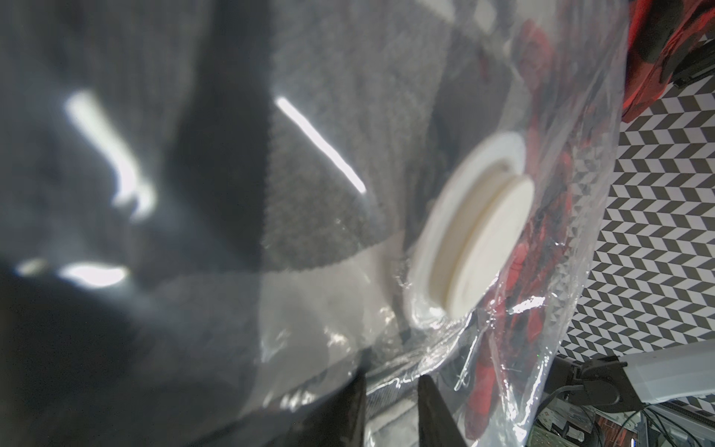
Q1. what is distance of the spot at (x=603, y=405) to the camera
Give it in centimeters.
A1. The depth is 35.9 centimeters.

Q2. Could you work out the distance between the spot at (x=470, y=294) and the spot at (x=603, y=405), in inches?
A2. Estimated: 18.0 inches.

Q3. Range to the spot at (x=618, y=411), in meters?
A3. It's about 0.352 meters away.

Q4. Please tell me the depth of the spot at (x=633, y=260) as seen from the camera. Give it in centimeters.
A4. 54.3 centimeters.

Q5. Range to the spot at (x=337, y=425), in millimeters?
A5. About 67 millimeters from the camera.

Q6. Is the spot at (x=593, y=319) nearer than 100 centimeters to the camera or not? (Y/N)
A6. Y

